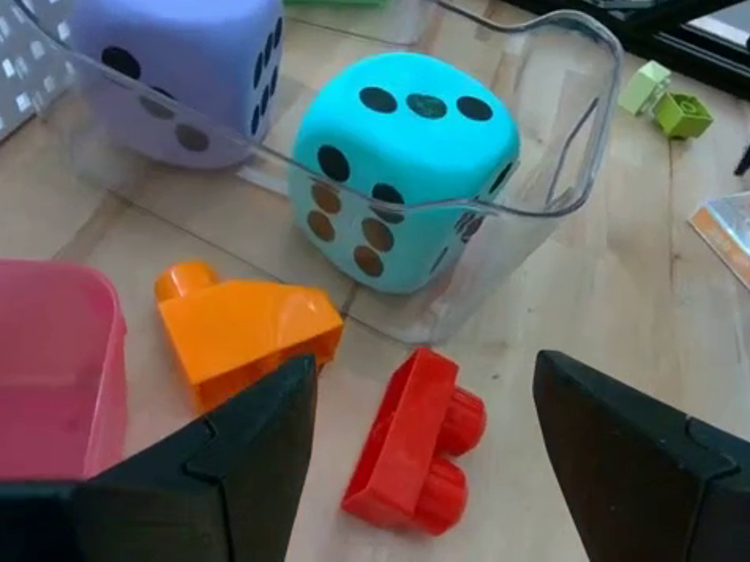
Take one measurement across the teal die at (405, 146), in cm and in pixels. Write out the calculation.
Actual size ≈ 10.6 cm
Edge pixels: (336, 265), (452, 67)
Size in pixels = sqrt((452 - 336)^2 + (265 - 67)^2) = 229 px
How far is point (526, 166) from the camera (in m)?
0.343
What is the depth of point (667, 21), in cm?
47.0
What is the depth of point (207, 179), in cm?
27.4
